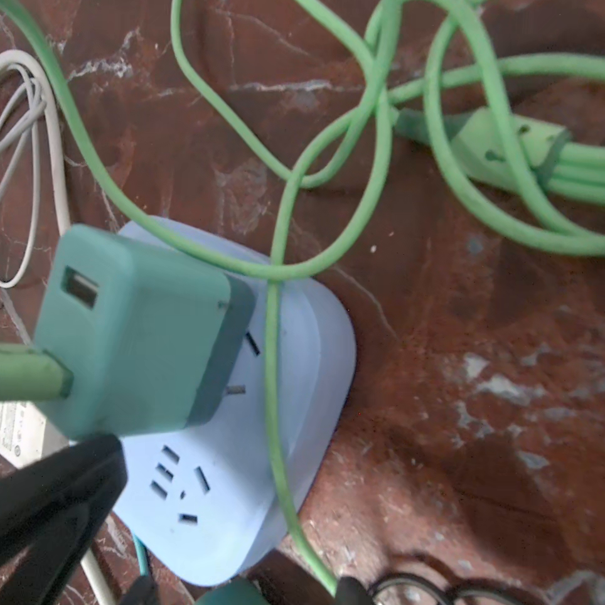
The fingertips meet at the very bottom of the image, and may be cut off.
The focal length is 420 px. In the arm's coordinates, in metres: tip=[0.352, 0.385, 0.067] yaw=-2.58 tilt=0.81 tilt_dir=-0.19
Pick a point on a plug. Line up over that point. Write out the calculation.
Plug: at (144, 317)
Going straight down, the gripper lands at: (307, 546)
Gap right in the image ≈ -0.009 m
Gap up in the image ≈ 0.057 m
Image right, in the arm's axes = (cos(yaw), sin(yaw)) = (cos(-2.58), sin(-2.58)) = (-0.846, -0.533)
Image up, in the arm's axes = (-sin(yaw), cos(yaw)) = (0.533, -0.846)
Move = gap right × image right + gap up × image up = -0.009 × (-0.846, -0.533) + 0.057 × (0.533, -0.846) = (0.038, -0.043) m
New position = tip + move = (0.352, 0.385) + (0.038, -0.043) = (0.390, 0.342) m
Distance to move = √(0.038² + (-0.043)²) = 0.057 m
Lined up before the move (within 0.02 m)? 0.057 ≥ 0.02, so no
